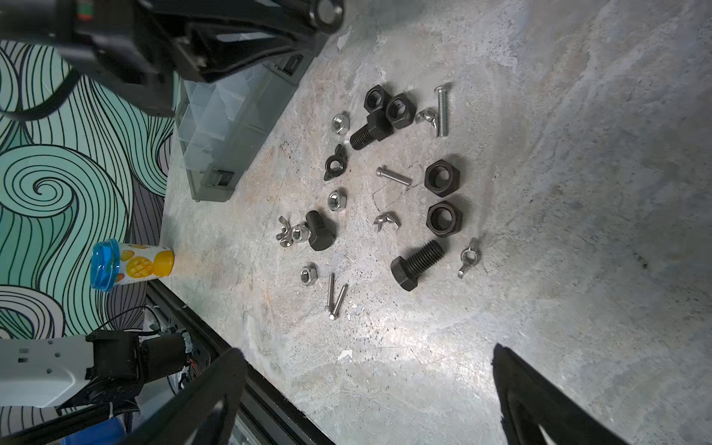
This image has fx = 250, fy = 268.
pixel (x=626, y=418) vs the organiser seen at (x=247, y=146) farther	organiser seen at (x=247, y=146)
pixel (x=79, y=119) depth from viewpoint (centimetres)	54.1
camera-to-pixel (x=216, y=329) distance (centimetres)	41.7
